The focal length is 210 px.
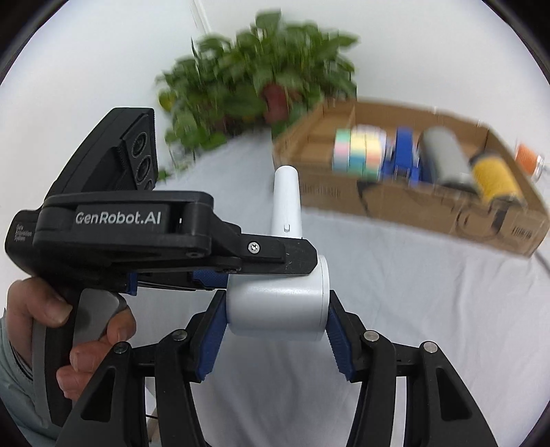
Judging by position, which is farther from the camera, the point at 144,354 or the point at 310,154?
the point at 310,154

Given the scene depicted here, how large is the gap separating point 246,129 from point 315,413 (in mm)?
702

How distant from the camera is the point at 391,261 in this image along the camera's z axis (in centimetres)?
22.4

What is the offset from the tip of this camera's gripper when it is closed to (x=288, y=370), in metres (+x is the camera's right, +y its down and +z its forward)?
(0.011, 0.093, 0.043)

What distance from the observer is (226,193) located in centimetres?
39.9

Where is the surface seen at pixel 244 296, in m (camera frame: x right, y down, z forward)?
(-0.016, 0.030, 0.102)

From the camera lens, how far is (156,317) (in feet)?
0.81

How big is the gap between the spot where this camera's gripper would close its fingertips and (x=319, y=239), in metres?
0.15

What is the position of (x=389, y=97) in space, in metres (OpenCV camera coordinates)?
(0.360, -0.440, 0.492)

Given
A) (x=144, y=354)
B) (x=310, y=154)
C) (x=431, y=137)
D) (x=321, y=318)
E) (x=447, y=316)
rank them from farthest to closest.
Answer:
(x=310, y=154)
(x=431, y=137)
(x=447, y=316)
(x=321, y=318)
(x=144, y=354)

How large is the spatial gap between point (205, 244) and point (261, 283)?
1.99 inches

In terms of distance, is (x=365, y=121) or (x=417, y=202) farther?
(x=365, y=121)

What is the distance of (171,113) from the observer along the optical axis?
1.791 feet

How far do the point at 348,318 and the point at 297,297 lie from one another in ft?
0.09

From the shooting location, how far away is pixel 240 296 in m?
0.10

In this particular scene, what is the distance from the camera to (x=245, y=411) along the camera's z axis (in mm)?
152

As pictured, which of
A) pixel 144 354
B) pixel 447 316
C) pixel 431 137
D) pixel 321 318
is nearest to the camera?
pixel 144 354

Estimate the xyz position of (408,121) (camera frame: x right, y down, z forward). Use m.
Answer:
(0.345, -0.299, 0.414)

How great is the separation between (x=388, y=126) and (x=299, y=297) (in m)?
0.56

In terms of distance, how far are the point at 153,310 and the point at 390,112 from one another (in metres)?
0.66

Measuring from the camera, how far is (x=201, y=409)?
0.512 ft

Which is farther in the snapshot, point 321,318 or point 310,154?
point 310,154

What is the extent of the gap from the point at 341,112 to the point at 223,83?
13.14 inches

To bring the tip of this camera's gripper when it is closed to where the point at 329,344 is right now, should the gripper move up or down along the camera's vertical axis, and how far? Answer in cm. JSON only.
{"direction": "down", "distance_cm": 7.0}

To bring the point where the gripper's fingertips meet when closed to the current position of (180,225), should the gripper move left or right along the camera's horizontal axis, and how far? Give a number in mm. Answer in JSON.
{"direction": "left", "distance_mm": 31}

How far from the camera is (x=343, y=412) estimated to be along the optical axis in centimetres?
13.3

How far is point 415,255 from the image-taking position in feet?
0.72
